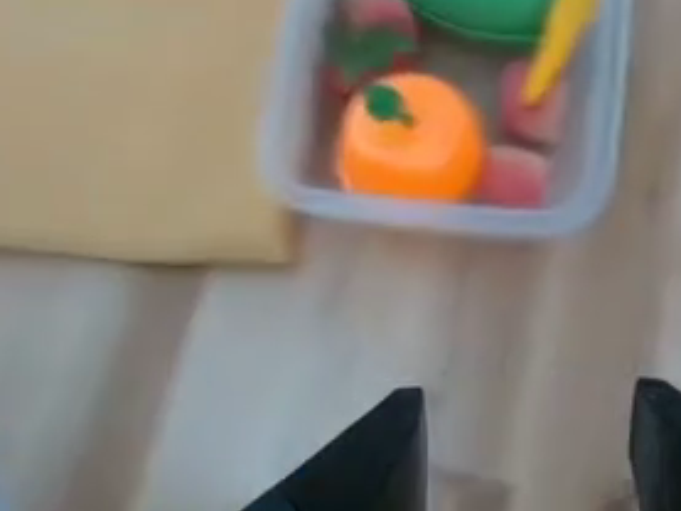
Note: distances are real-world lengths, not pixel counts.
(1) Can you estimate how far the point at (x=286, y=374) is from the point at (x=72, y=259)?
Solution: 10.1 centimetres
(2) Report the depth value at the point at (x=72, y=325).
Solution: 32.3 centimetres
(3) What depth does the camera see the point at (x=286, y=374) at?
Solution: 30.1 centimetres
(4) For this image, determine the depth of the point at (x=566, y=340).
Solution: 28.7 centimetres
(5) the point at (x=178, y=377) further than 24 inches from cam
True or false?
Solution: false
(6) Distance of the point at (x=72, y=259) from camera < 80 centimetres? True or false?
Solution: true
